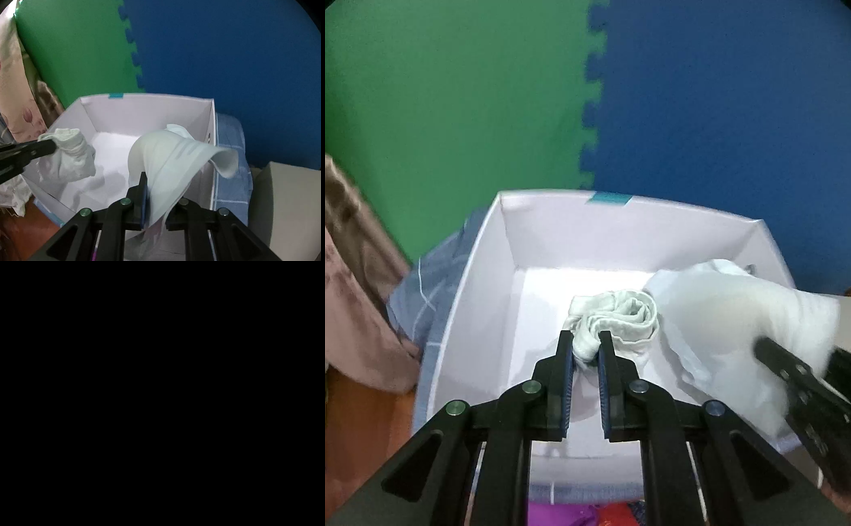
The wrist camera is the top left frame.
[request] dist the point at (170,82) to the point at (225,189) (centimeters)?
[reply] About 30.6 cm apart.
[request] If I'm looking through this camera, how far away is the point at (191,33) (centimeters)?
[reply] About 24.3 cm.
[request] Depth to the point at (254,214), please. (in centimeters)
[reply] Looks like 23.9 cm.
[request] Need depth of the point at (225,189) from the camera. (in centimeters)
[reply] 20.2 cm or so.
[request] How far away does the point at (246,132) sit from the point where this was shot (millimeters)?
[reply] That's 374 mm.
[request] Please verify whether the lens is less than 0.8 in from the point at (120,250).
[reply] no
